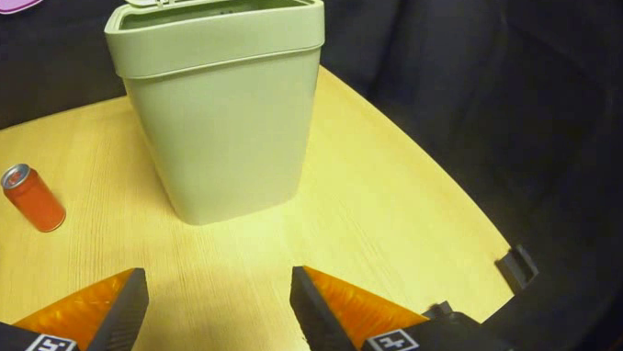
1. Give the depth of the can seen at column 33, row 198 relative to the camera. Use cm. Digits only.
26.6
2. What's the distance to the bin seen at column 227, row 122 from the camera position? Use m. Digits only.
0.269
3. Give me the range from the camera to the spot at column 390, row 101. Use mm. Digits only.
875
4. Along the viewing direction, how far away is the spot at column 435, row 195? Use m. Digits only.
0.473
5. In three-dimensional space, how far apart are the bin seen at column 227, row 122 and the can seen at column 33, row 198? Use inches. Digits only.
11.9
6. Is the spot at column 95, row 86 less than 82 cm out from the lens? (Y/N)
Y
